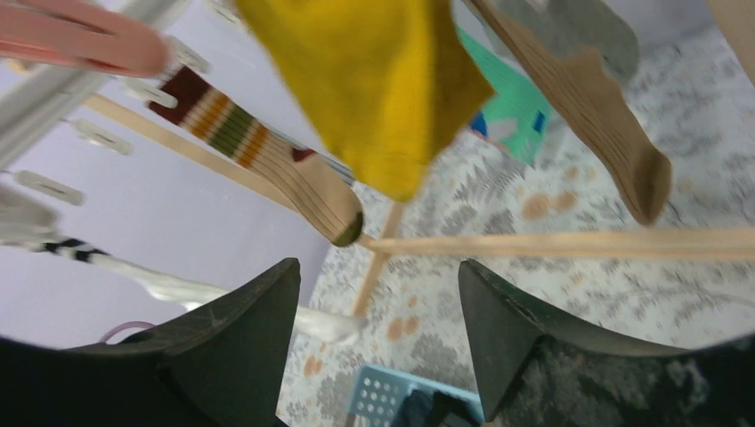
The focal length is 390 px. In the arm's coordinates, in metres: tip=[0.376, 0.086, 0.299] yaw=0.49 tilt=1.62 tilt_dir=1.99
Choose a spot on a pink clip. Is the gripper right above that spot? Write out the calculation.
Pink clip: pixel (67, 33)
Going straight down, the gripper lands at: (702, 417)
Error right in the picture: about -0.006 m
Error up in the picture: about 0.042 m
Picture right, in the arm's axes = (cos(yaw), sin(yaw)) = (cos(0.49), sin(0.49)) = (0.882, 0.471)
Picture up, in the arm's axes = (-sin(yaw), cos(yaw)) = (-0.471, 0.882)
Move = error right * picture right + error up * picture up = -0.006 * (0.882, 0.471) + 0.042 * (-0.471, 0.882) = (-0.025, 0.034) m
Target = tip + move = (0.376, 0.086) + (-0.025, 0.034) = (0.351, 0.120) m
Distance to move = sqrt((-0.025)^2 + 0.034^2) = 0.042 m
Lined up (within 0.02 m)? 0.042 >= 0.02, so no
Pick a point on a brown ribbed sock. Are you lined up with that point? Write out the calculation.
Brown ribbed sock: pixel (580, 91)
Going straight down, the gripper lands at: (702, 417)
Error right in the picture: about 0.078 m (as if seen from straight overhead; perspective puts the point's pixel left of the landing spot)
Error up in the picture: about 0.172 m
Picture right, in the arm's axes = (cos(yaw), sin(yaw)) = (cos(0.49), sin(0.49)) = (0.882, 0.471)
Picture up, in the arm's axes = (-sin(yaw), cos(yaw)) = (-0.471, 0.882)
Move = error right * picture right + error up * picture up = 0.078 * (0.882, 0.471) + 0.172 * (-0.471, 0.882) = (-0.012, 0.188) m
Target = tip + move = (0.376, 0.086) + (-0.012, 0.188) = (0.364, 0.274) m
Distance to move = sqrt((-0.012)^2 + 0.188^2) = 0.188 m
Lined up (within 0.02 m)? 0.188 >= 0.02, so no
